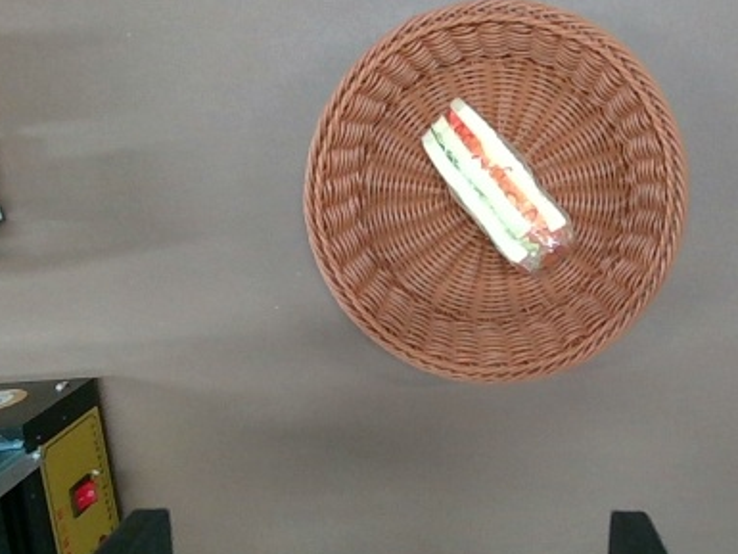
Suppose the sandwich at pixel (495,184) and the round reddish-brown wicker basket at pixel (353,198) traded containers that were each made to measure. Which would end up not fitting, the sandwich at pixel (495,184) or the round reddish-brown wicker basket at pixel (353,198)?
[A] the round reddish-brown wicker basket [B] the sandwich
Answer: A
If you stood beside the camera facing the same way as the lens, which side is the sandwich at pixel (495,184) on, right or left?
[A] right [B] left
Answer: A
